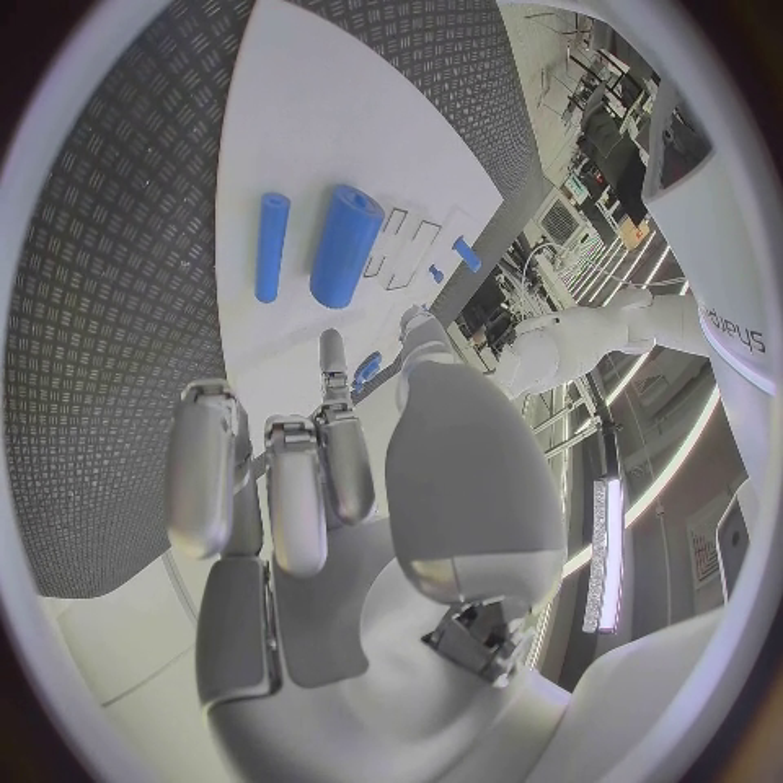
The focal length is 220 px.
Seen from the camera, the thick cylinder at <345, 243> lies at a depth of eleven centimetres.
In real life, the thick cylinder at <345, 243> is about six centimetres long.
